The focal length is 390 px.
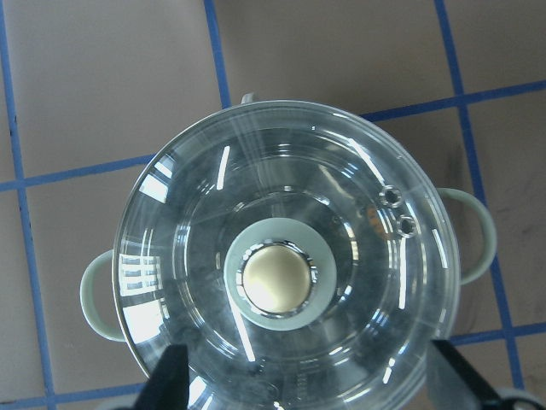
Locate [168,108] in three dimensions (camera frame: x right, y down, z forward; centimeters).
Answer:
(-12.0, -10.3, 43.3)

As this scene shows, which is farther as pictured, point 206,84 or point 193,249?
point 206,84

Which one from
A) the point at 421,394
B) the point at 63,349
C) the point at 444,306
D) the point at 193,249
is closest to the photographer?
the point at 444,306

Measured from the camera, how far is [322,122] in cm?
28.8

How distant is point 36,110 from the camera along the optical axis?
1.460 feet

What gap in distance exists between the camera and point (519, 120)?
40.2 centimetres

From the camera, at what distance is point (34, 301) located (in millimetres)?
435

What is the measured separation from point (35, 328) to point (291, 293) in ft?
1.18

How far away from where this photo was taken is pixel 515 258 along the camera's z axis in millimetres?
396

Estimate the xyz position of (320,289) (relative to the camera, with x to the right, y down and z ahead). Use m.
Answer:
(0.025, 0.052, 0.237)

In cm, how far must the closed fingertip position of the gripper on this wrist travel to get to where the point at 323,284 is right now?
8.2

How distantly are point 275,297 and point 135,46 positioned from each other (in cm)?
35.2

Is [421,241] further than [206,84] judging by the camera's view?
No

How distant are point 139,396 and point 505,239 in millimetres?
393

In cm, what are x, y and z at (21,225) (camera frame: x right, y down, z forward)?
(-28.8, 2.6, 44.1)

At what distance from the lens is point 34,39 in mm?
449

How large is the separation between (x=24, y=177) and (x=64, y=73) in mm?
126

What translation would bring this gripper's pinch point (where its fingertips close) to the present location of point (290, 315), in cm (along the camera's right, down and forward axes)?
(-0.4, 0.5, 6.5)

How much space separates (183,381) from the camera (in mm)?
139

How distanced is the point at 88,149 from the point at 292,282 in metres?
0.33

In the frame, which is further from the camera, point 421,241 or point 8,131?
point 8,131

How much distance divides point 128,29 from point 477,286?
18.27 inches

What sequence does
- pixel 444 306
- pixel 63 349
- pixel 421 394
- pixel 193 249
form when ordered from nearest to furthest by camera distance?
pixel 444 306 < pixel 193 249 < pixel 421 394 < pixel 63 349

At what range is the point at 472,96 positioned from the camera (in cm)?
40.7

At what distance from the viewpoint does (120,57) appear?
0.44 meters

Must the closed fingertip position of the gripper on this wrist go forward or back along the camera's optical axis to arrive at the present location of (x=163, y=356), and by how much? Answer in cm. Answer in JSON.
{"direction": "back", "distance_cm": 2.6}

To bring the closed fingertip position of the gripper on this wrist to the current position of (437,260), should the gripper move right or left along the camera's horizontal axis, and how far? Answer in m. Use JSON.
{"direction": "right", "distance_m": 0.099}
